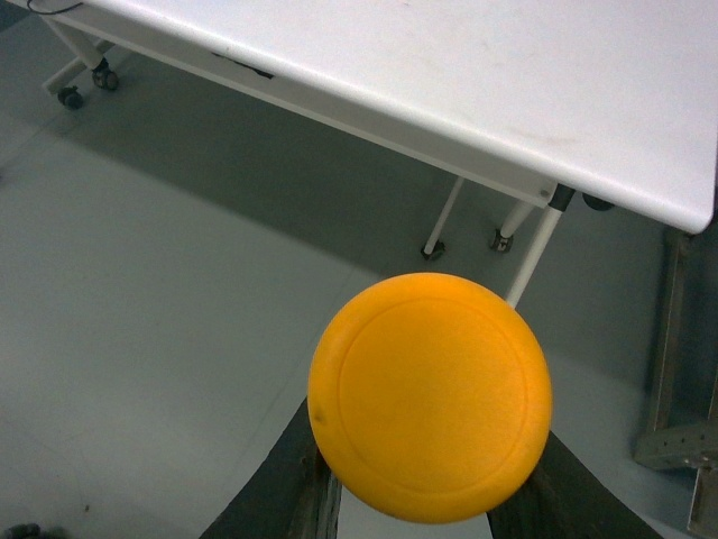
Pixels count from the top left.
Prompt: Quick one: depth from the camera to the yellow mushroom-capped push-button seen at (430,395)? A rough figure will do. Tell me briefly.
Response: It's roughly 3 in from the lens.

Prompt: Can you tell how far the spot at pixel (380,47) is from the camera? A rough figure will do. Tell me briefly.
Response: It's roughly 19 in from the lens.

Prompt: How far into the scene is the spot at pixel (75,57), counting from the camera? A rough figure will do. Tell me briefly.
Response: About 59 in.

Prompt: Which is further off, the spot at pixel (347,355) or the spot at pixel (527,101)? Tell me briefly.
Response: The spot at pixel (527,101), by depth.

